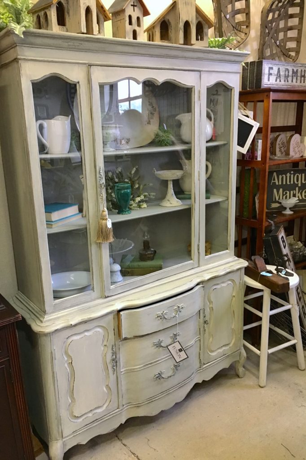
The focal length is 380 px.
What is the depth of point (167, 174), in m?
1.883
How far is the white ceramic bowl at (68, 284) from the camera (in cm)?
159.4
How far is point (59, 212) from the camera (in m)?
1.523
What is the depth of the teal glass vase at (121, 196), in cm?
174.7
